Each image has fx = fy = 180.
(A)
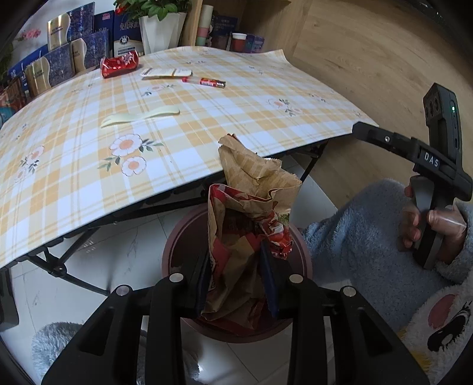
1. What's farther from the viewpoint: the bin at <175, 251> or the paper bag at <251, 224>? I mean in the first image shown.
The bin lies farther out.
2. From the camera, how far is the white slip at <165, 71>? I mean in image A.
Close to 29.1cm.
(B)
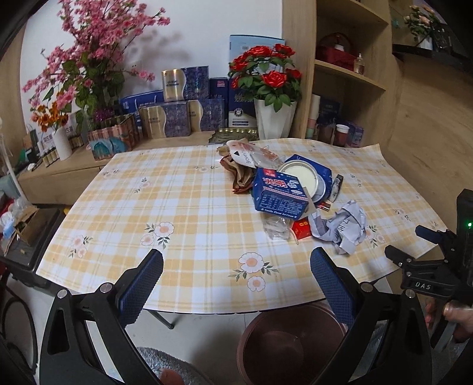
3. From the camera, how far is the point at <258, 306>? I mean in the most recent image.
Estimated at 21.9cm.
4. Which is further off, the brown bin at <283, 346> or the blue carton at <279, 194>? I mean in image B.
The brown bin is further.
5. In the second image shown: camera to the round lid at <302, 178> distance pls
Close to 35.2cm.
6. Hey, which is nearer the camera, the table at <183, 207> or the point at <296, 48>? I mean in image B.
Going with the table at <183, 207>.
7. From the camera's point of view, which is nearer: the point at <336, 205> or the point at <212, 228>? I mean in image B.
The closer one is the point at <212, 228>.
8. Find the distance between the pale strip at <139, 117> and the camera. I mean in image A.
The camera is 20.5cm from the pale strip at <139, 117>.
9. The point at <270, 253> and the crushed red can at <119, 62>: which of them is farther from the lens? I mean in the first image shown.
It would be the crushed red can at <119, 62>.
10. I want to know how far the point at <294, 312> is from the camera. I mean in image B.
37.8cm.
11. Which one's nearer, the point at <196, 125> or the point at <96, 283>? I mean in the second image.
The point at <96, 283> is closer.
